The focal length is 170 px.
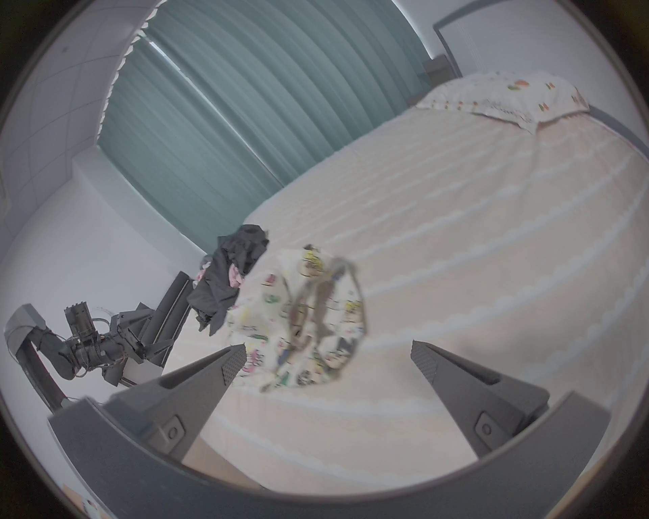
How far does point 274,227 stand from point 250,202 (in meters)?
1.217

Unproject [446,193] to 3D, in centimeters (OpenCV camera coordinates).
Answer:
(22.3, -12.3, 26.8)

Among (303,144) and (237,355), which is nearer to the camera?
(237,355)

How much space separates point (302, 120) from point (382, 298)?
4.951 feet

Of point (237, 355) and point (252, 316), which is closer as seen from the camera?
point (237, 355)

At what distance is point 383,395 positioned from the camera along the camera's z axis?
0.496 feet

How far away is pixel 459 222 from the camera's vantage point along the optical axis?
219 mm

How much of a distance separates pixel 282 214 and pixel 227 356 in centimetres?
78.7

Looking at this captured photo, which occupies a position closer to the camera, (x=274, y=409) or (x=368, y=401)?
(x=368, y=401)

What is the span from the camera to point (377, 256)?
28.4 centimetres

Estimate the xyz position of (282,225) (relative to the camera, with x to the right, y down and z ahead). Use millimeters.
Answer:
(-169, -140, 689)

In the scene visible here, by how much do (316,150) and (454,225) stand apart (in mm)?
1431

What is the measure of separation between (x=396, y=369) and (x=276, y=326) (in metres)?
0.166

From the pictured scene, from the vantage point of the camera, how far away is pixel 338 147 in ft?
4.262

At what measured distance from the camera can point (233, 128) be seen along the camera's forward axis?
1.179 meters

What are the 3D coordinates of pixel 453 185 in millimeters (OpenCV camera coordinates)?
(242, -140, 266)

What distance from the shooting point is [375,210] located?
0.368 meters

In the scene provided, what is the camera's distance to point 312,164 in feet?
4.654

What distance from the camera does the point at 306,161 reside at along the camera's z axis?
1.404 meters

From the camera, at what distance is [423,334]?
0.562 feet

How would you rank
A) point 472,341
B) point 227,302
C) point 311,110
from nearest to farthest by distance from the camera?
point 472,341 → point 227,302 → point 311,110

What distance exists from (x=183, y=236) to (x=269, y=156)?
173.0cm

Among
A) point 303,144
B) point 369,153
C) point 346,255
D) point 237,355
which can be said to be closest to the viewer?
point 237,355
